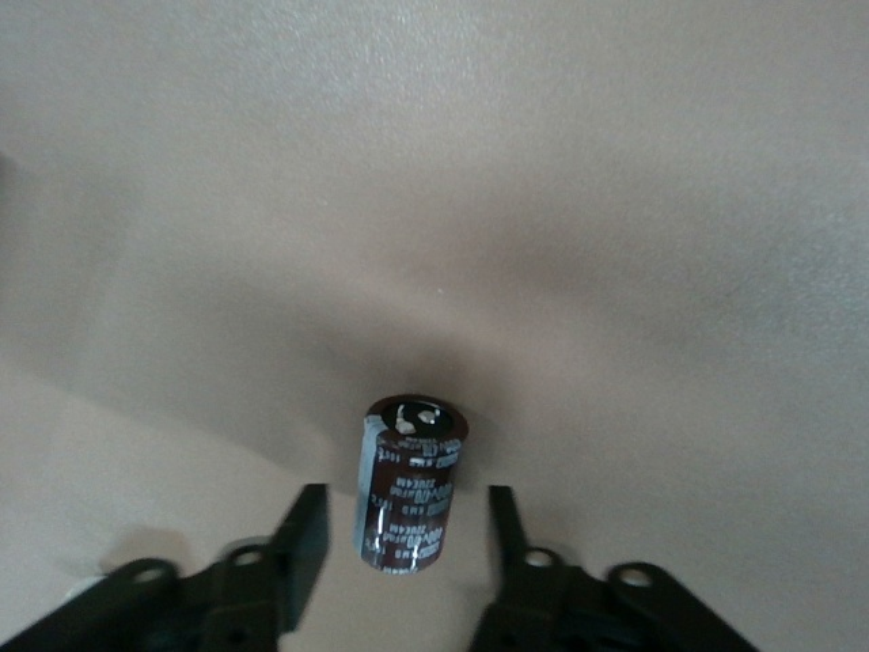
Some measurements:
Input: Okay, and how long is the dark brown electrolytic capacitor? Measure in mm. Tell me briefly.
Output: 53 mm.
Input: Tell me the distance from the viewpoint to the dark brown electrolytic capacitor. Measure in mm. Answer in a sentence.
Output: I'd say 144 mm.
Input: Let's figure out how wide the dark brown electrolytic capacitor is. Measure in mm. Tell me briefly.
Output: The dark brown electrolytic capacitor: about 28 mm.
